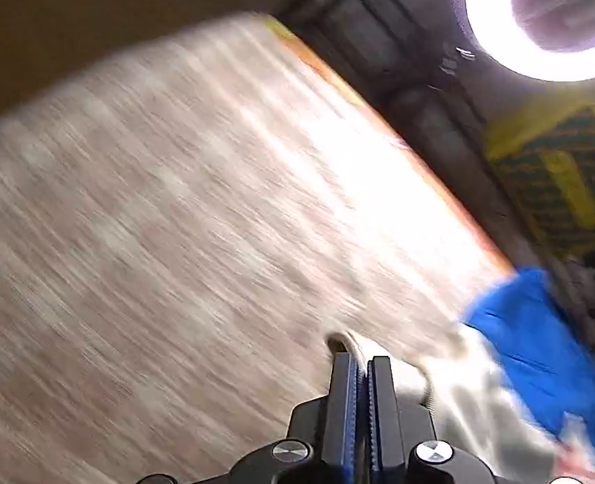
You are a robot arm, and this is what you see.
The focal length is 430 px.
For pixel (117, 214) versus pixel (294, 127), closer to the camera is pixel (117, 214).
For pixel (203, 67) versus pixel (35, 137), closer to the camera is pixel (35, 137).
For pixel (342, 468) versus pixel (409, 214), closer to the camera is pixel (342, 468).
A straight line from pixel (117, 214) to pixel (294, 127) would be 14 cm long.
The Euclidean distance from pixel (203, 67) to pixel (409, 214) measures 18 cm.
The direct distance between pixel (35, 137) and pixel (342, 468) works out to 17 cm.
